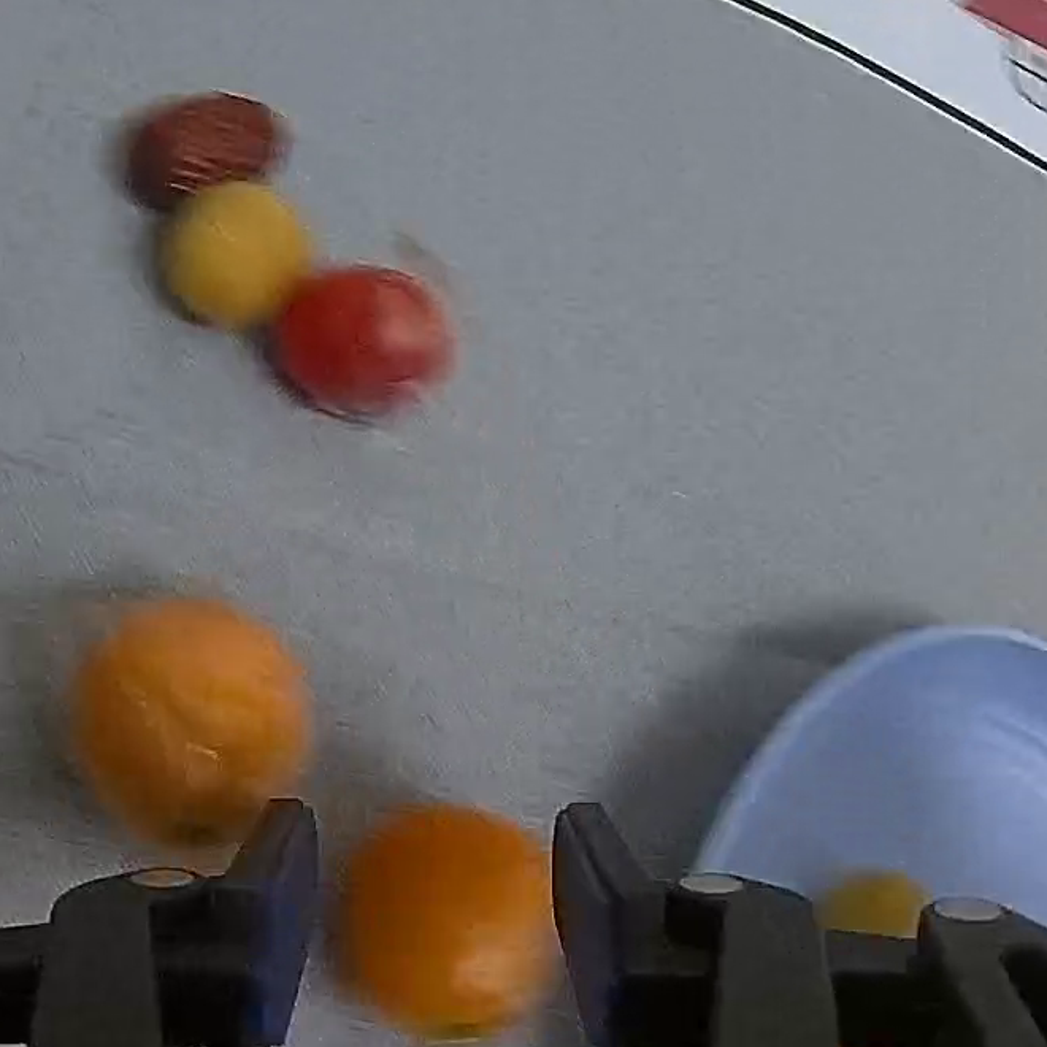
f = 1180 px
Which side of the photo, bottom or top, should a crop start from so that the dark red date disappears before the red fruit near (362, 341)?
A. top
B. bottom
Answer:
A. top
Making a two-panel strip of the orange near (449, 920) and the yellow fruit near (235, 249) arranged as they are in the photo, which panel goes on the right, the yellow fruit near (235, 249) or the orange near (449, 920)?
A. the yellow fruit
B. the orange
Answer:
B. the orange
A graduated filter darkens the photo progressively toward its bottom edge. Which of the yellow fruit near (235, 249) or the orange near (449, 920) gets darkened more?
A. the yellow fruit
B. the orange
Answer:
B. the orange
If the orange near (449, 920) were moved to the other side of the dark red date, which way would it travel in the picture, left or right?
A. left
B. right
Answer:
A. left
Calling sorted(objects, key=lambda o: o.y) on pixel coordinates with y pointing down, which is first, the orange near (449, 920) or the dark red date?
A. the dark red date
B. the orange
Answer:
A. the dark red date
